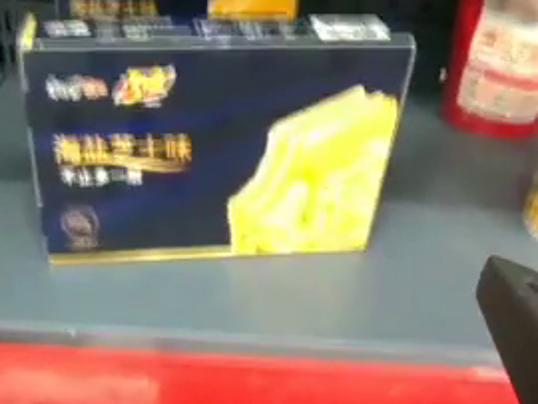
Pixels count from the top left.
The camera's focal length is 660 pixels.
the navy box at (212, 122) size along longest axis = 0.16 m
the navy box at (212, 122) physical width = 0.11 m
